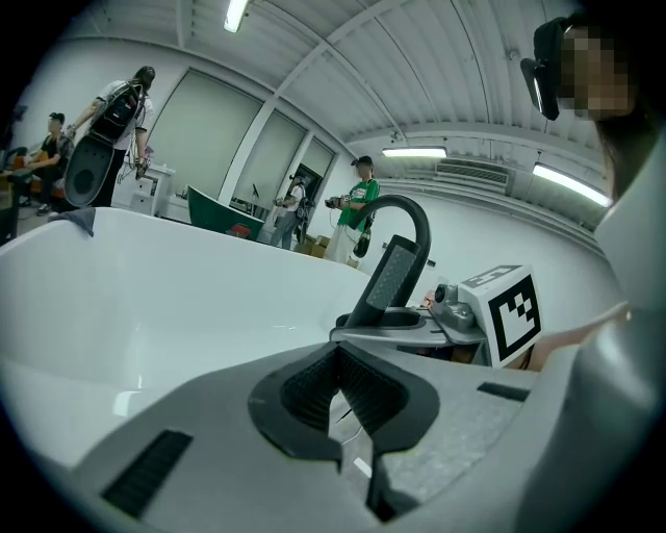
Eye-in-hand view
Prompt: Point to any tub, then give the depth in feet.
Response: <239, 281>, 2.3 ft

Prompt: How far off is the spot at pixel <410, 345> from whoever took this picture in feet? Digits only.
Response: 0.4

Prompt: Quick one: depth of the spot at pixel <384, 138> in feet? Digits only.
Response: 7.7

